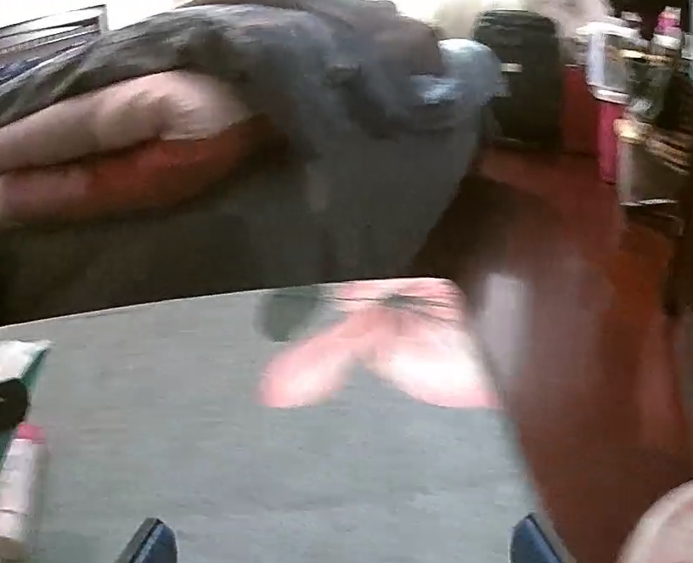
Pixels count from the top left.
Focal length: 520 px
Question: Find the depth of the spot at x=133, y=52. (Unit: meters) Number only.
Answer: 0.57

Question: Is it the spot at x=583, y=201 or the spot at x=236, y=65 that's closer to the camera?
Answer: spot at x=236, y=65

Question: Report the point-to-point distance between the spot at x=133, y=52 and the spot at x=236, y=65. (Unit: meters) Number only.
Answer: 0.16

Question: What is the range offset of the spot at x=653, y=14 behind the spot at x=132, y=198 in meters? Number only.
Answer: 0.67

